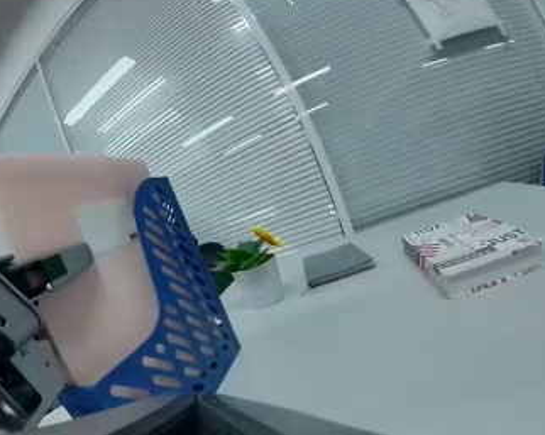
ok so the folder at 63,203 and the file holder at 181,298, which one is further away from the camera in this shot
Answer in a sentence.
Of the folder at 63,203 and the file holder at 181,298, the one farther from the camera is the file holder.
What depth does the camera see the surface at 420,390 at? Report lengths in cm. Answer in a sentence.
The surface at 420,390 lies at roughly 20.6 centimeters from the camera.
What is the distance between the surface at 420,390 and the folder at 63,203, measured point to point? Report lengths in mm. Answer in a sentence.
The distance of the surface at 420,390 from the folder at 63,203 is about 393 millimeters.
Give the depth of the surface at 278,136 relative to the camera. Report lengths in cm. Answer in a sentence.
Seen from the camera, the surface at 278,136 lies at a depth of 93.0 centimeters.
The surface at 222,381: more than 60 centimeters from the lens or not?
No
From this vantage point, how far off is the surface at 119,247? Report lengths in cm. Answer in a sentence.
Measured from the camera, the surface at 119,247 is 25.1 centimeters away.
